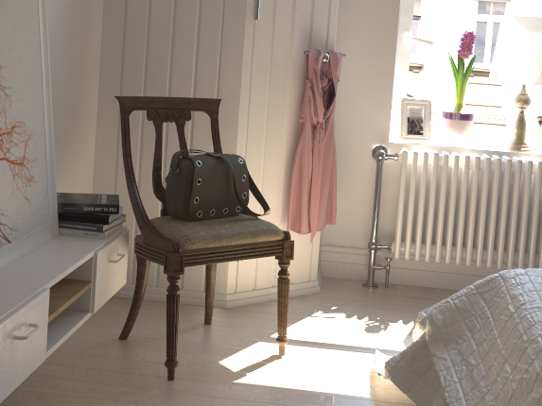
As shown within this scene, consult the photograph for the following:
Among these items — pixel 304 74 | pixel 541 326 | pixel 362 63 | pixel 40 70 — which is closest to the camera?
pixel 541 326

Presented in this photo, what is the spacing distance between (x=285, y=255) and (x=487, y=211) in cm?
141

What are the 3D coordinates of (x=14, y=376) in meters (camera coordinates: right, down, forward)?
(-0.61, 0.41, 2.04)

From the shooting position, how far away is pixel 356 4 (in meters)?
3.97

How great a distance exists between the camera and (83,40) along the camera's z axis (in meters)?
3.25

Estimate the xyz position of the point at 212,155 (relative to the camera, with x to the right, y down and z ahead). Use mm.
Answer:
(-209, -171, 2978)

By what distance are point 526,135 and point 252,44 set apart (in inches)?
63.5

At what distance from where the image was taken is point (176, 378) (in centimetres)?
283

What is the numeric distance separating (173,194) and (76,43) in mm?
758

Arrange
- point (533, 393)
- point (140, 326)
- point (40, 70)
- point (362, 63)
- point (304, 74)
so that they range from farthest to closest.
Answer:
1. point (362, 63)
2. point (304, 74)
3. point (140, 326)
4. point (40, 70)
5. point (533, 393)

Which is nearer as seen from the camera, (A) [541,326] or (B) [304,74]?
(A) [541,326]

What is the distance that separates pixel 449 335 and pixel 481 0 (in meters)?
2.26

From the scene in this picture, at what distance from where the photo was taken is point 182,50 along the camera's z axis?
3447 millimetres

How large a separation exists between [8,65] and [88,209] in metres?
0.59

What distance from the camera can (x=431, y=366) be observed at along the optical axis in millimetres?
2567

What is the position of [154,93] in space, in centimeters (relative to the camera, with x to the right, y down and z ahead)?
(-49, -46, 349)

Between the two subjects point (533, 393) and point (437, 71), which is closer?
point (533, 393)

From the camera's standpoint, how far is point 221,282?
3600 mm

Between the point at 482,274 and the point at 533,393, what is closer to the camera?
the point at 533,393

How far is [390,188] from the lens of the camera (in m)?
4.11

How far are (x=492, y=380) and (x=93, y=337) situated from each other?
158 centimetres

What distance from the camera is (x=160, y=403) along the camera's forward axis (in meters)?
2.63

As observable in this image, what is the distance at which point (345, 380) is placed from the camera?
292 centimetres
